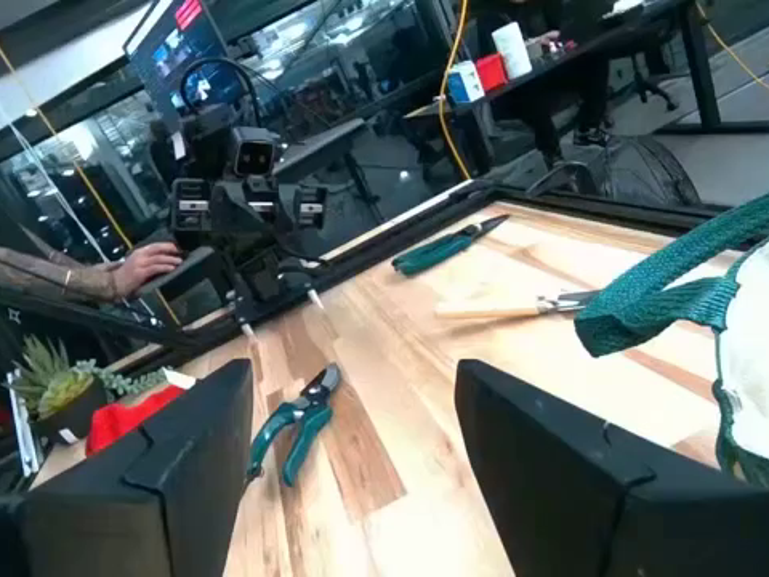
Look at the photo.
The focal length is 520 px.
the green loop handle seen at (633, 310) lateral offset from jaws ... 8 centimeters right.
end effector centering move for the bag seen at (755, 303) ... 11 centimeters right; 0 centimeters up.
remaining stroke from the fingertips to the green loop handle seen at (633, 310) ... 4 centimeters.
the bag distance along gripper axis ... 4 centimeters.
